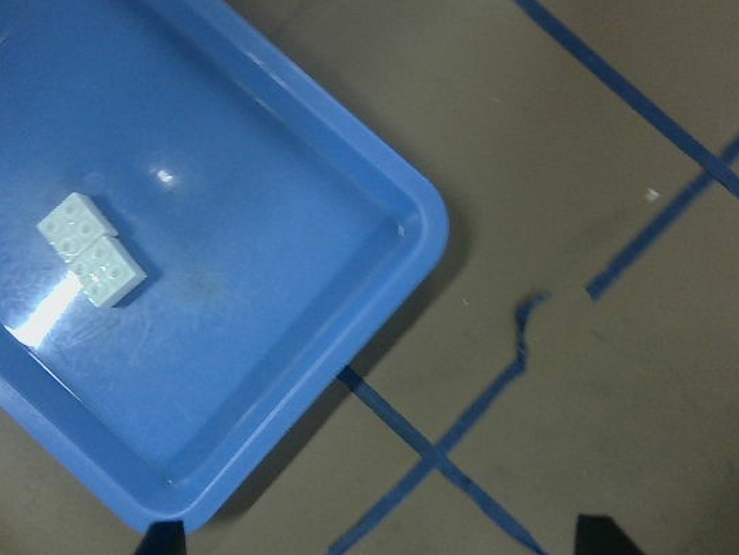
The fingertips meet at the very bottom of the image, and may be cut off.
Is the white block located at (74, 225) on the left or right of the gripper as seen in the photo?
Left
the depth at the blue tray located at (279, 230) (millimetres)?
Around 395 millimeters
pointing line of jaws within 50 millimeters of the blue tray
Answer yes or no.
No
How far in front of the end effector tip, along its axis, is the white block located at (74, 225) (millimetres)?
Around 238 millimeters
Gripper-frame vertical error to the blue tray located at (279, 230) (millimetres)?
Up by 76 millimeters
